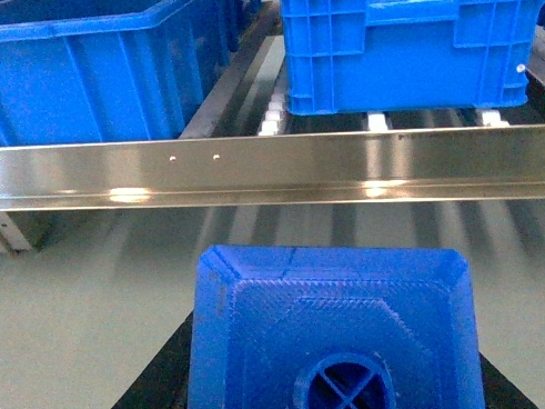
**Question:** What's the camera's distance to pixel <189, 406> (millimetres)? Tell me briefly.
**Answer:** Along the camera's viewing axis, pixel <189, 406> is 66 millimetres out.

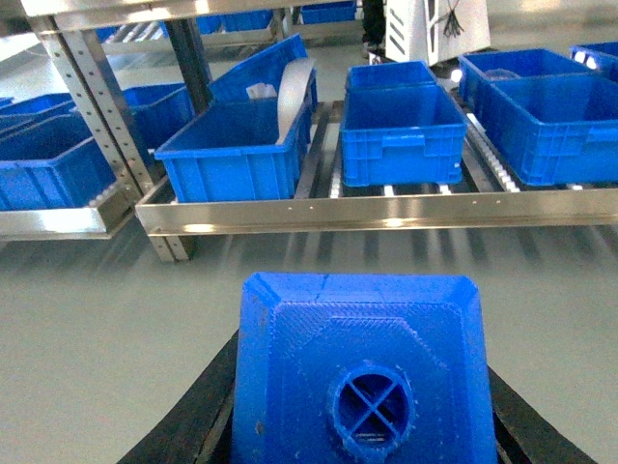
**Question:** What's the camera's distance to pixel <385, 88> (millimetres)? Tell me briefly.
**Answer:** Along the camera's viewing axis, pixel <385, 88> is 1346 millimetres out.

